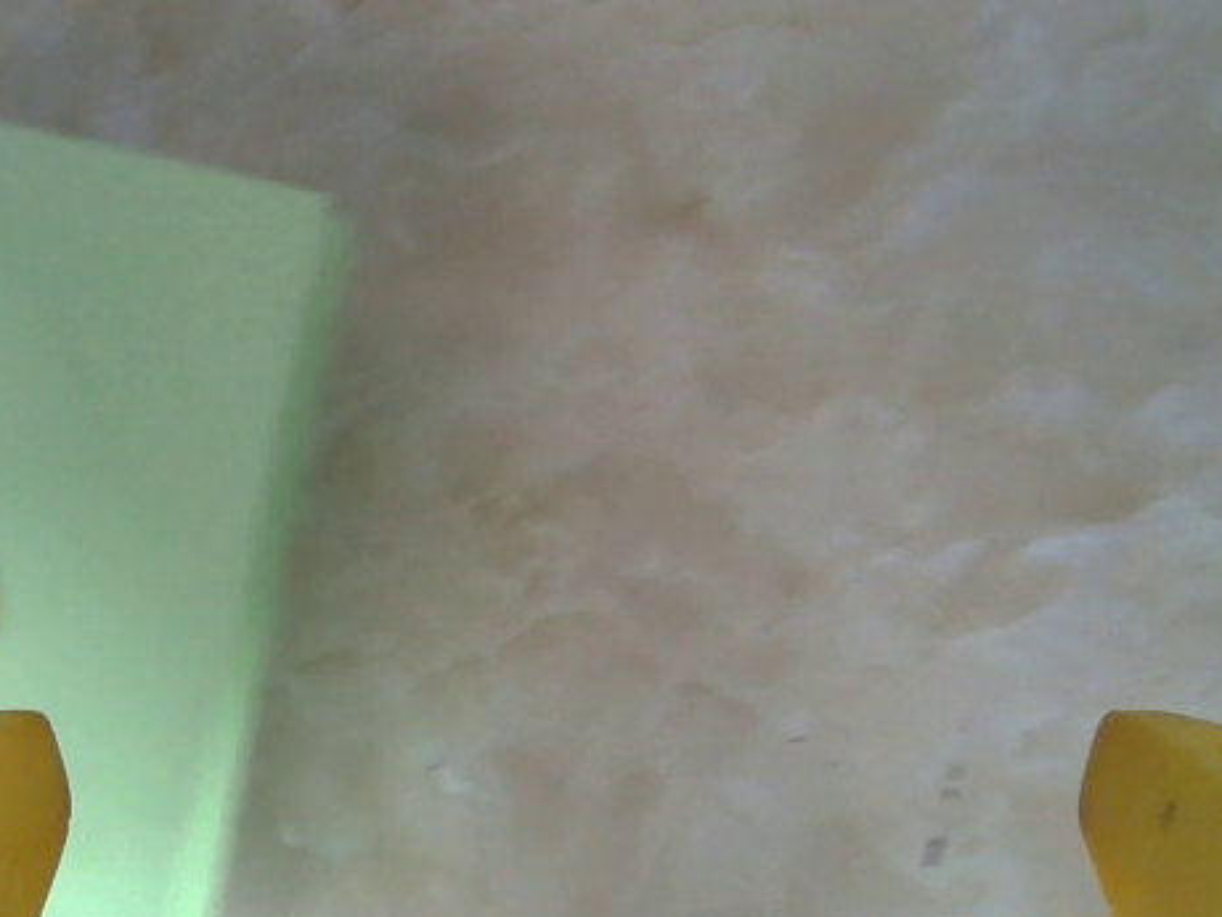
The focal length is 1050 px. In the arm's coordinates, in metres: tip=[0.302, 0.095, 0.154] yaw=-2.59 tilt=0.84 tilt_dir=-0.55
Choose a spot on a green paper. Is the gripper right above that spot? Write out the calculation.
Green paper: at (96, 393)
Where the gripper would land: (885, 710)
Gap right in the picture ≈ -0.135 m
Gap up in the picture ≈ 0.062 m
Picture right, in the arm's axes = (cos(yaw), sin(yaw)) = (cos(-2.59), sin(-2.59)) = (-0.852, -0.524)
Picture up, in the arm's axes = (-sin(yaw), cos(yaw)) = (0.524, -0.852)
Move = gap right × picture right + gap up × picture up = -0.135 × (-0.852, -0.524) + 0.062 × (0.524, -0.852) = (0.148, 0.018) m
New position = tip + move = (0.302, 0.095) + (0.148, 0.018) = (0.450, 0.113) m
Distance to move = √(0.148² + 0.018²) = 0.149 m
Lined up (within 0.02 m)? 0.149 ≥ 0.02, so no
